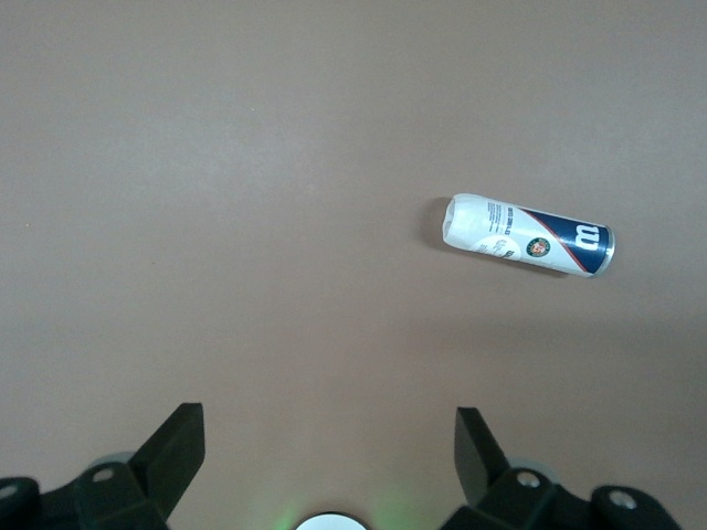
The distance separating the can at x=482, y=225 from the fingertips is 44.2 centimeters.
